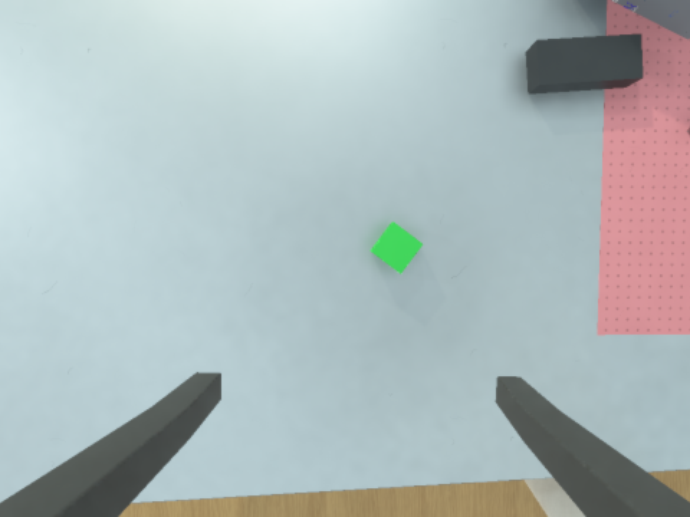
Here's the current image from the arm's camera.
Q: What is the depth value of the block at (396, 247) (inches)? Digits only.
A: 14.1
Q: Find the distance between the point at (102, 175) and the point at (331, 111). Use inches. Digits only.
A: 7.9
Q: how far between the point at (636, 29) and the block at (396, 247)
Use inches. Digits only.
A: 11.4
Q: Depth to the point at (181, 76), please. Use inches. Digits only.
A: 15.3
